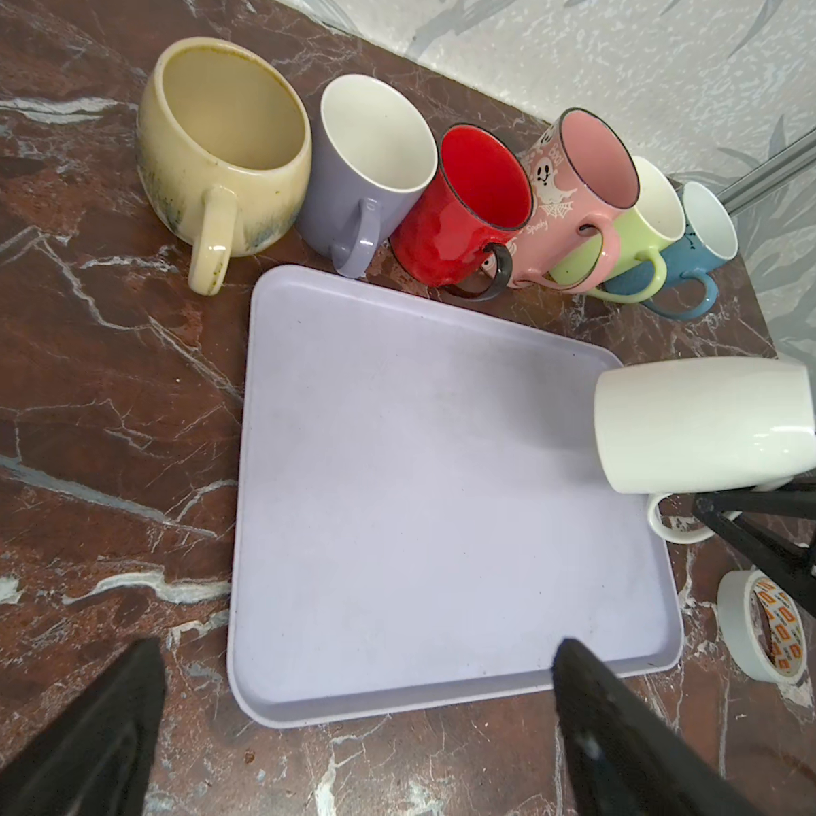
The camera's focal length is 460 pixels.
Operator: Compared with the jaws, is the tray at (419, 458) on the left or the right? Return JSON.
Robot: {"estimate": "right"}
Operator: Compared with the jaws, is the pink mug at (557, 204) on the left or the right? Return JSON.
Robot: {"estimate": "right"}
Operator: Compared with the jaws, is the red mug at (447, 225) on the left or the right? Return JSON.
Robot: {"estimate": "right"}
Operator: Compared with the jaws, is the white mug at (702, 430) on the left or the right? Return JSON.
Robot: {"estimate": "right"}
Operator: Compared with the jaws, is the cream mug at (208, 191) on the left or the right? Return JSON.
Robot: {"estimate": "left"}
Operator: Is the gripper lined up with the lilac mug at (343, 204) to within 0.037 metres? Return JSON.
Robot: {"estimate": false}
